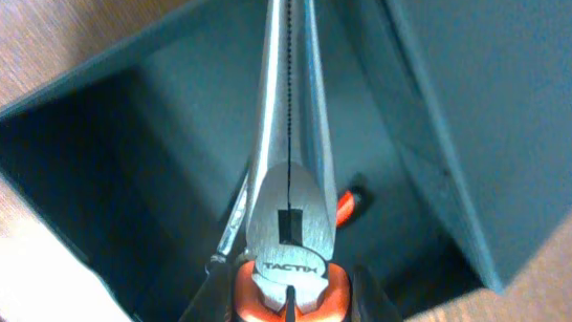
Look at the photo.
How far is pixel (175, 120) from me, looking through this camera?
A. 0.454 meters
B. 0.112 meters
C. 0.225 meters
C
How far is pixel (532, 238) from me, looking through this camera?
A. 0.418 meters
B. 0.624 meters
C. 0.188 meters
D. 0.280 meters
C
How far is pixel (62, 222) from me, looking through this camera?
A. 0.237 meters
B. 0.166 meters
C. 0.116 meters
B
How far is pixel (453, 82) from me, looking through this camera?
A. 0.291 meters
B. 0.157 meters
B
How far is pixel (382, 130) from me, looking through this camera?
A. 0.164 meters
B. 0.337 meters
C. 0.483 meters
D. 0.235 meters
D
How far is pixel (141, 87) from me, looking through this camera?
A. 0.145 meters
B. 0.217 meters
B
